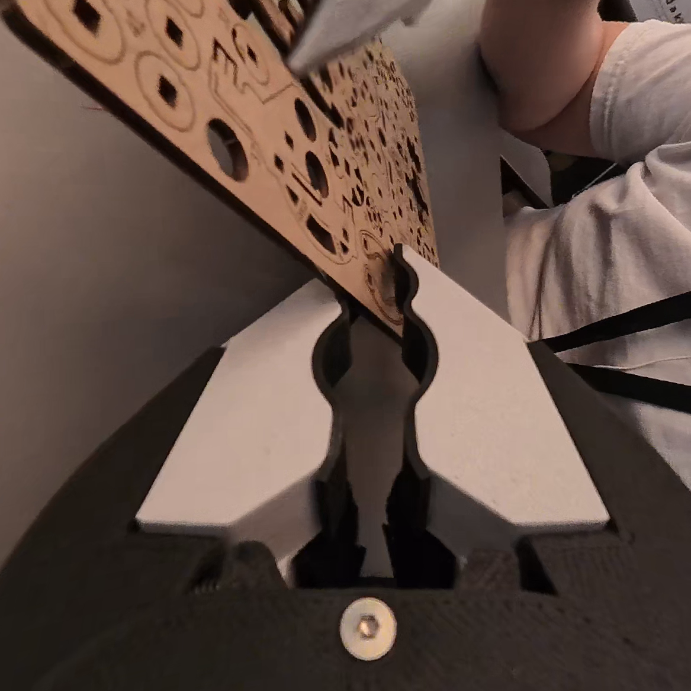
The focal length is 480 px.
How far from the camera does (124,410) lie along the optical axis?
136 millimetres

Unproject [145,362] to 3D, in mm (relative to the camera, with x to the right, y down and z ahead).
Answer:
(-55, 3, 141)

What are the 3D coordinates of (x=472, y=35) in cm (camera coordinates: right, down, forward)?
(9.5, -23.2, 32.4)

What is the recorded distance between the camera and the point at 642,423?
27.7 centimetres

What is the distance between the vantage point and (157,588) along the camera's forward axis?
63mm

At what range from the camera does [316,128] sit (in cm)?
11.1

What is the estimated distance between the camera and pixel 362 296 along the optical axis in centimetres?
11.5

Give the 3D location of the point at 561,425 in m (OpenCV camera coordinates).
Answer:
(0.036, 0.012, 0.077)

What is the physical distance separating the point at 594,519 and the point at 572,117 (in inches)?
15.37

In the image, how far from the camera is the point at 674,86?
0.974 ft

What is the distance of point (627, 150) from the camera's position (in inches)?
13.47

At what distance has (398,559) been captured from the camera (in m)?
0.184

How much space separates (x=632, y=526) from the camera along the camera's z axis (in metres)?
0.063

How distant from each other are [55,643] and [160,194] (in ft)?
0.413
